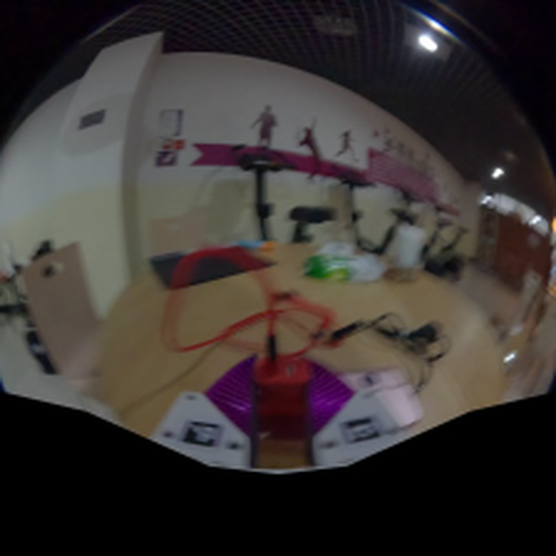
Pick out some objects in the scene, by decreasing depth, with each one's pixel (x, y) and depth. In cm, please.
- exercise bike: [448, 264]; 335.3 cm
- exercise bike: [443, 224]; 231.4 cm
- exercise bike: [403, 214]; 168.1 cm
- wooden chair: [184, 232]; 125.9 cm
- black laptop: [212, 269]; 54.2 cm
- white bottle: [410, 239]; 53.0 cm

